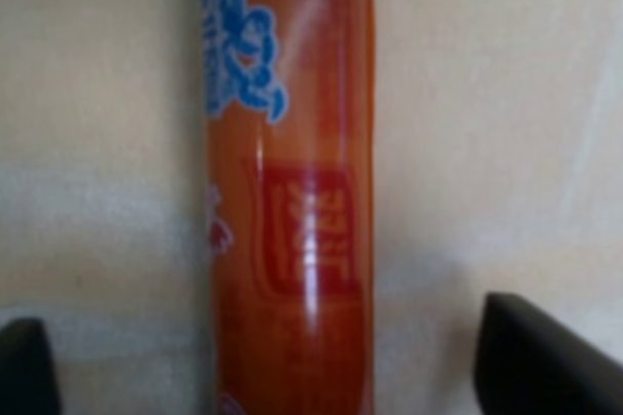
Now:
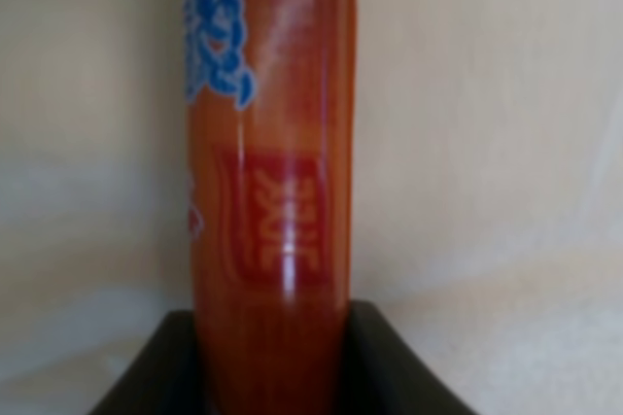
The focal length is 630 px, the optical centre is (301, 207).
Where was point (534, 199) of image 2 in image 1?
[519, 194]
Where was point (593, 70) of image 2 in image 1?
[581, 47]
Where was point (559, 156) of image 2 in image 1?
[545, 145]
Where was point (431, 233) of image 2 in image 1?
[404, 236]
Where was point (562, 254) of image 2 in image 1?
[552, 256]
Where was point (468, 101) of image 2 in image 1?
[440, 87]
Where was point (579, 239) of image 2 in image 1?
[570, 238]
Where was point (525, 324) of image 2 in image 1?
hidden
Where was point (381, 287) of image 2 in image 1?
hidden
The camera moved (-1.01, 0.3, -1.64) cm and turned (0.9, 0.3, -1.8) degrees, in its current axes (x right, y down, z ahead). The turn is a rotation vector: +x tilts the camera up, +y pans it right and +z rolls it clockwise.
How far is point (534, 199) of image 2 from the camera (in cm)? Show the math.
Same point in image 1: (519, 194)
Lens distortion: small
Without the rotation = (519, 194) rotated by (-0.9, -0.3, 1.8) degrees = (515, 211)
Parallax in x = 515 - 534 = -19 px
Pixels from centre = 515 - 301 = 214 px
Depth = (focal length × move right - pixels from centre × move ahead) / parallax = (630 × (-1.01) - 214 × (-1.64)) / (-19) = (-636.3 - (-350.96)) / (-19) = -285.34 / (-19) = 15.0 cm
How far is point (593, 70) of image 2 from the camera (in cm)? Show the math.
Same point in image 1: (581, 47)
Lens distortion: small
Without the rotation = (581, 47) rotated by (-0.9, -0.3, 1.8) degrees = (581, 67)
Parallax in x = 581 - 593 = -12 px
Pixels from centre = 581 - 301 = 280 px
Depth = (focal length × move right - pixels from centre × move ahead) / parallax = (630 × (-1.01) - 280 × (-1.64)) / (-12) = (-636.3 - (-459.2)) / (-12) = -177.1 / (-12) = 14.8 cm
